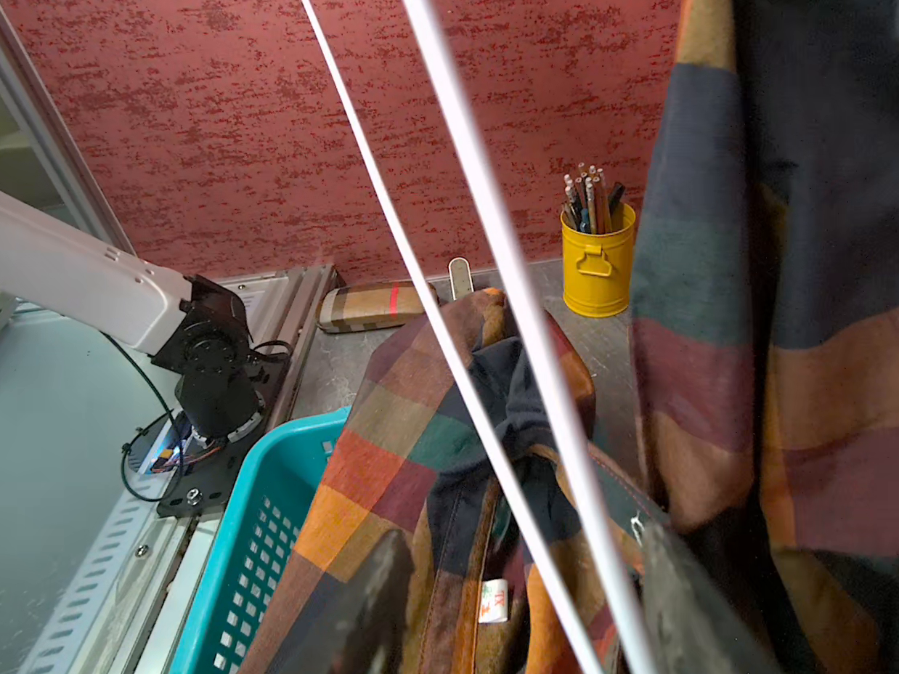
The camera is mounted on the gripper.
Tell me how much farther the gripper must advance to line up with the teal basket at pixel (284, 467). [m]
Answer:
0.215 metres.
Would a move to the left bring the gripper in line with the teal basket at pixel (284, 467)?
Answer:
Yes.
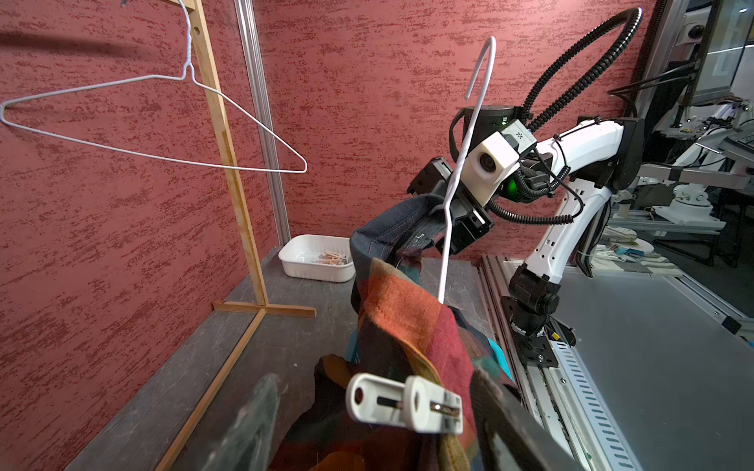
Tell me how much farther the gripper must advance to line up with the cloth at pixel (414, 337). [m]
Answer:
0.019 metres.
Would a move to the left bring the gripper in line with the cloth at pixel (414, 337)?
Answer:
No.
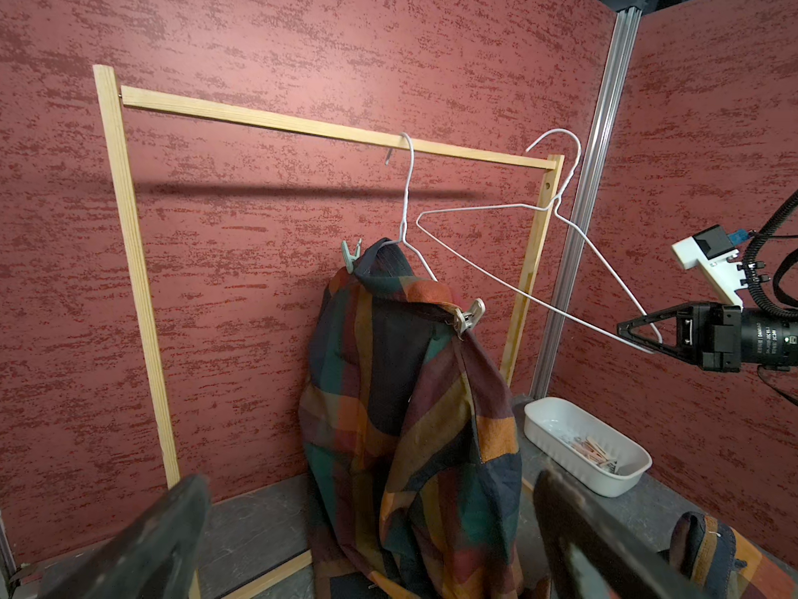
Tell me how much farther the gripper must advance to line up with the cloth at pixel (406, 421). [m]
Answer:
0.198 metres.
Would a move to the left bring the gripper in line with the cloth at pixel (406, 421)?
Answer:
No.
